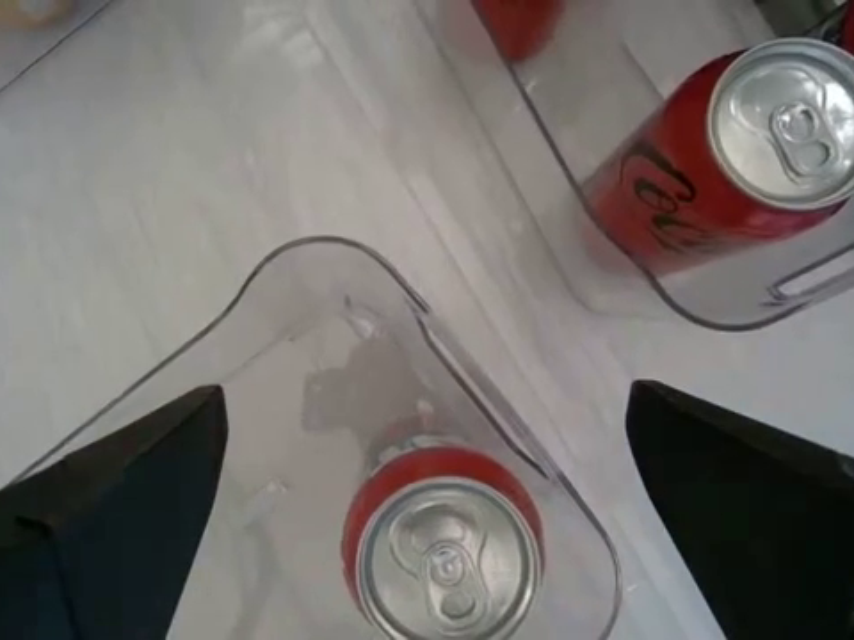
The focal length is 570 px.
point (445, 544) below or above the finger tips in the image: Below.
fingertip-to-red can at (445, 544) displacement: Right by 10 mm / down by 67 mm / forward by 40 mm.
